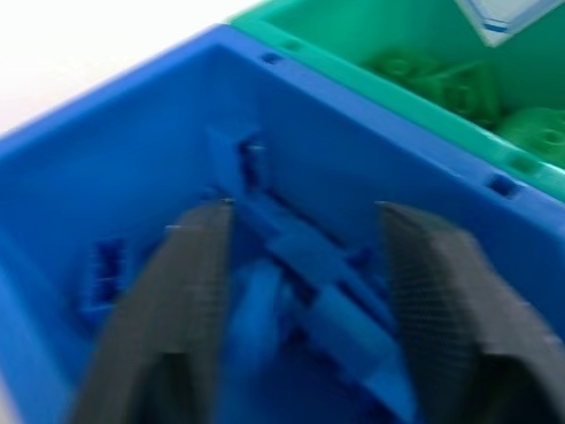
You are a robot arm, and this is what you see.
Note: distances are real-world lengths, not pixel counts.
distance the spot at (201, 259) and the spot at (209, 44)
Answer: Around 0.123 m
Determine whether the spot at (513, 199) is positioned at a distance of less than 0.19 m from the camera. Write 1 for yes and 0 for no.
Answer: 1
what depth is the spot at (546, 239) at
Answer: Around 0.109 m
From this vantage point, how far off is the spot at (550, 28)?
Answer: Around 0.202 m
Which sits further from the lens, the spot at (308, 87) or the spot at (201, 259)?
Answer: The spot at (308, 87)
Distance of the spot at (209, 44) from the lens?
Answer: Around 0.170 m
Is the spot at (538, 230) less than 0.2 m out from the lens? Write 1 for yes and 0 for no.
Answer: 1
